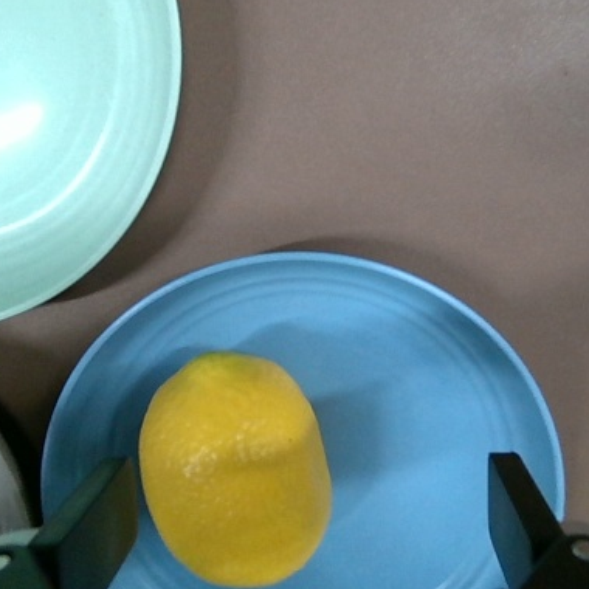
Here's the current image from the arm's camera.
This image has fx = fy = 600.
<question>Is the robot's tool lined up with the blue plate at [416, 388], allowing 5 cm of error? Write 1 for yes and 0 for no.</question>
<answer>1</answer>
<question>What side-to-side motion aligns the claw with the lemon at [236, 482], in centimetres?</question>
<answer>Left 2.4 cm</answer>
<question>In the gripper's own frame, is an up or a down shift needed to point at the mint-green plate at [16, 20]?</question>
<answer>Up</answer>
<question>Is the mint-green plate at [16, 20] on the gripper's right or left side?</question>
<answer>Left</answer>
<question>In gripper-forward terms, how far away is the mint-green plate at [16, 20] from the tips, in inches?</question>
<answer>2.4 in</answer>
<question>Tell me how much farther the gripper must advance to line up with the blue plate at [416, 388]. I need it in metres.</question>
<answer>0.067 m</answer>
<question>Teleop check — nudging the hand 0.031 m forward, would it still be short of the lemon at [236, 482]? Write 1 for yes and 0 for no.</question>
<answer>0</answer>
